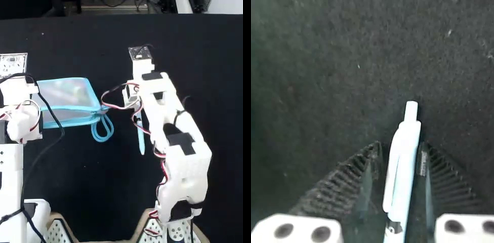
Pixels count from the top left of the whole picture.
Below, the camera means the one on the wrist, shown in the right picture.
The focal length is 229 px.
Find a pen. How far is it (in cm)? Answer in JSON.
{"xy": [402, 162], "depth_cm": 12.0}
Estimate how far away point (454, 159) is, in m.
0.130
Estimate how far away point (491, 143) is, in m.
0.126
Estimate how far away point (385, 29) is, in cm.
11.1
